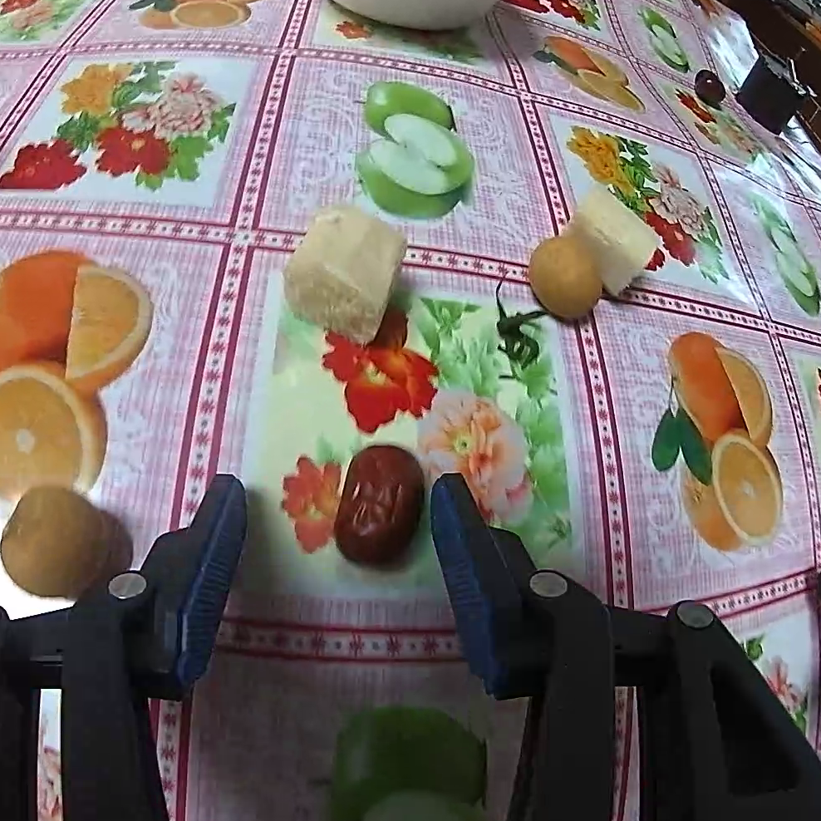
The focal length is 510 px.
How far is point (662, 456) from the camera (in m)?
0.15
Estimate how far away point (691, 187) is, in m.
0.22
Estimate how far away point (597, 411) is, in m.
0.15
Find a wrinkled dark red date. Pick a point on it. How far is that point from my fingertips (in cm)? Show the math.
Where the fingertips would meet: at (336, 489), depth ≈ 13.1 cm
Wrinkled dark red date: at (380, 517), depth ≈ 11.4 cm
Forward = object depth - fingertip depth = 11.4 - 13.1 = -1.7 cm
Right of the fingertips ≈ 1.0 cm
Down from the fingertips ≈ 0.2 cm
Distance = sqrt(forward^2 + right^2 + down^2) = sqrt((-1.7)^2 + 1.0^2 + 0.2^2) = 2.0 cm
